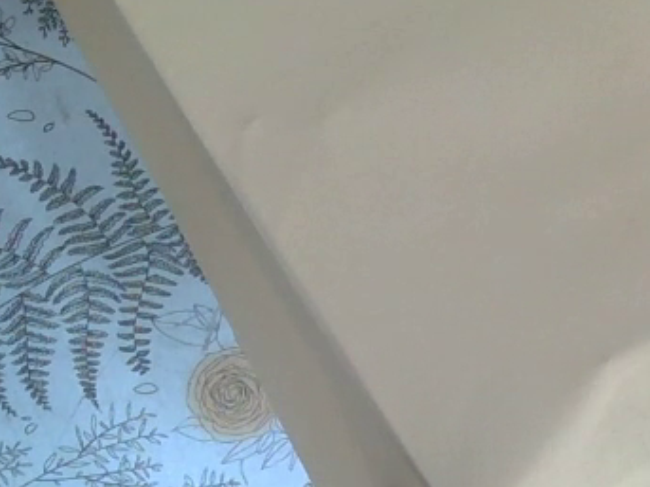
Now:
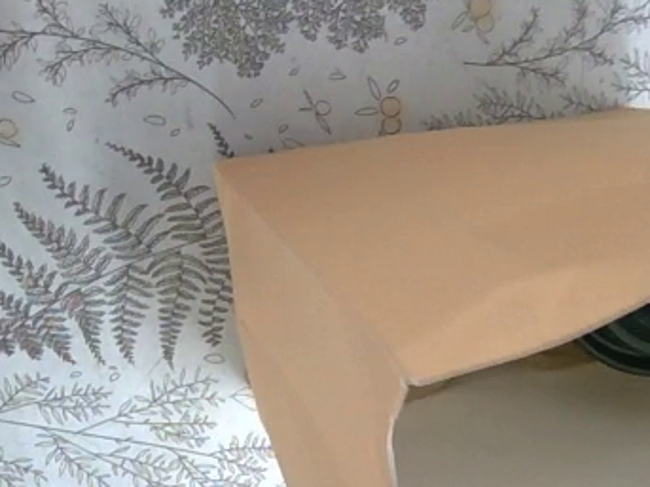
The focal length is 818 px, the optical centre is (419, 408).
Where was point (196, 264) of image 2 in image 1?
[103, 280]
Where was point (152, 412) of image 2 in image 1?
[83, 462]
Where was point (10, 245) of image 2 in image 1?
out of view
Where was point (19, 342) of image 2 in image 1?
out of view
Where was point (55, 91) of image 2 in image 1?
out of view
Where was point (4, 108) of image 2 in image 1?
out of view
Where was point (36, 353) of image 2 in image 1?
out of view
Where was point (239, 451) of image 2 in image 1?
out of view
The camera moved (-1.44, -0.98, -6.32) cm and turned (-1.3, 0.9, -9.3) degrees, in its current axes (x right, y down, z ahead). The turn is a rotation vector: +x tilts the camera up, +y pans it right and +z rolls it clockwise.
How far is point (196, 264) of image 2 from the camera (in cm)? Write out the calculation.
Match in image 1: (103, 280)
Lens distortion: small
With the camera's turn undone = (103, 280) rotated by (1.3, -0.9, 9.3) degrees = (113, 209)
Shift in x = 113 − 196 = -83 px
Pixels from centre = 113 − 419 = -306 px
Depth = (focal length × move right − pixels from centre × move ahead) ÷ shift = (818 × (-1.44) − (-306) × (-6.32)) ÷ (-83) = (-1177.92 − 1933.92) ÷ (-83) = -3111.84 ÷ (-83) = 37.5 cm
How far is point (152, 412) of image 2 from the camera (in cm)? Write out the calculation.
Match in image 1: (83, 462)
Lens distortion: small
With the camera's turn undone = (83, 462) rotated by (1.3, -0.9, 9.3) degrees = (65, 387)
Shift in x = 65 − 152 = -87 px
Pixels from centre = 65 − 419 = -354 px
Depth = (focal length × move right − pixels from centre × move ahead) ÷ shift = (818 × (-1.44) − (-354) × (-6.32)) ÷ (-87) = (-1177.92 − 2237.28) ÷ (-87) = -3415.2 ÷ (-87) = 39.3 cm
